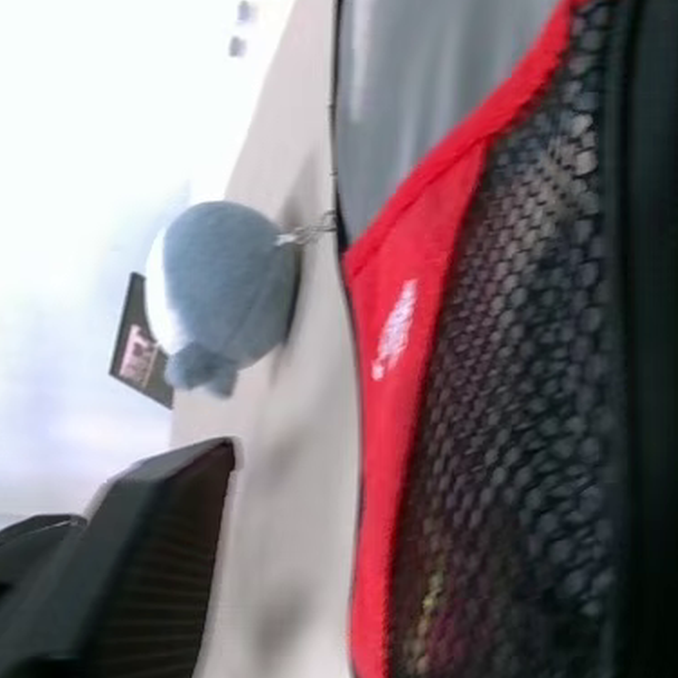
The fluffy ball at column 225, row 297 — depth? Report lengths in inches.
12.7 inches
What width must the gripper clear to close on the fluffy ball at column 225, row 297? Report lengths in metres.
0.071 metres
